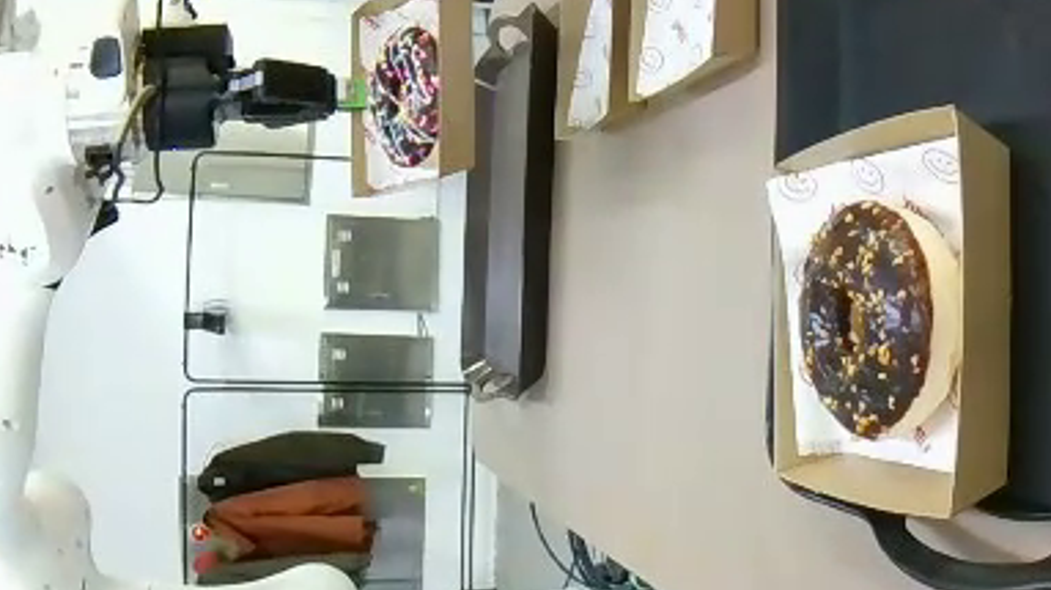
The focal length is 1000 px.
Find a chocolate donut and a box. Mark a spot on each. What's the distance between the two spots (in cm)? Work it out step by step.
Chocolate donut: pixel (879, 305), depth ≈ 36.7 cm
Box: pixel (879, 484), depth ≈ 37.8 cm
Gap across the image ≈ 6.9 cm
Depth gap = 37.8 - 36.7 = 1.1 cm
Distance = √(gap across the image² + depth gap²) = √(6.9² + 1.1²) = 7.0 cm
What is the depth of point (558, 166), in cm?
90.8
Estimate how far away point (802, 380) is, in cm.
43.8
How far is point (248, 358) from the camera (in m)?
4.164
